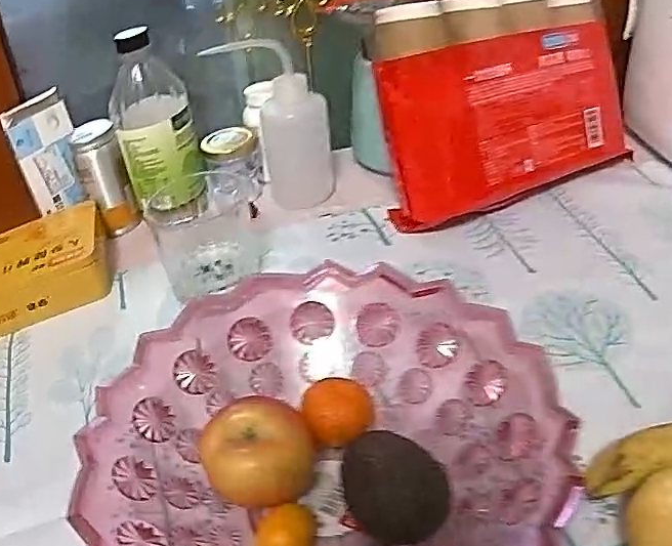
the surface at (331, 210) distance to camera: 61 centimetres.
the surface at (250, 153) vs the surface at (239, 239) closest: The surface at (239, 239).
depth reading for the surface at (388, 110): 52 centimetres.
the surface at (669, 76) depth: 60 centimetres.
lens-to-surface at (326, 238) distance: 57 centimetres.
